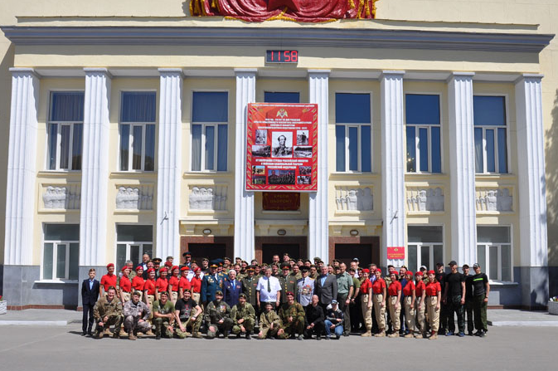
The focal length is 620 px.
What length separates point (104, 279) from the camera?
51.0 feet

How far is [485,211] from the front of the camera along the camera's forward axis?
21.9 metres

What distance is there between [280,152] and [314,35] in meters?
4.17

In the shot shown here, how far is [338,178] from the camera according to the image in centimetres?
2170

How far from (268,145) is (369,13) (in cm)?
616

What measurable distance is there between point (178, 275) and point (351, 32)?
34.5ft

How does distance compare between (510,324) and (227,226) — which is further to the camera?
(227,226)

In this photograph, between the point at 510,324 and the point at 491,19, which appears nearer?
the point at 510,324

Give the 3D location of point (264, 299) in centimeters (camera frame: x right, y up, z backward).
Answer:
(-36, -271, -1478)

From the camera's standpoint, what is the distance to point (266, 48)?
21356 mm

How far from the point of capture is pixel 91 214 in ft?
67.8

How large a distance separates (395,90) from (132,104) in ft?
30.6

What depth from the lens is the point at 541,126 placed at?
2163 centimetres

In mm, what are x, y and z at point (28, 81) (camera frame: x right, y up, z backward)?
(-8552, 3539, -21164)

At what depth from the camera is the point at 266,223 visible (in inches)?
838

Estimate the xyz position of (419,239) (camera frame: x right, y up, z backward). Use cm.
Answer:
(498, -190, -2190)

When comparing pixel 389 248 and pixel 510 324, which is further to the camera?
pixel 389 248

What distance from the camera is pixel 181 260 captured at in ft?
69.2

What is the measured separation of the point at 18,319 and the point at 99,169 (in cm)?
583

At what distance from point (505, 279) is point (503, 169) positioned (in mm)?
3909

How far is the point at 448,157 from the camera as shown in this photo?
22035mm
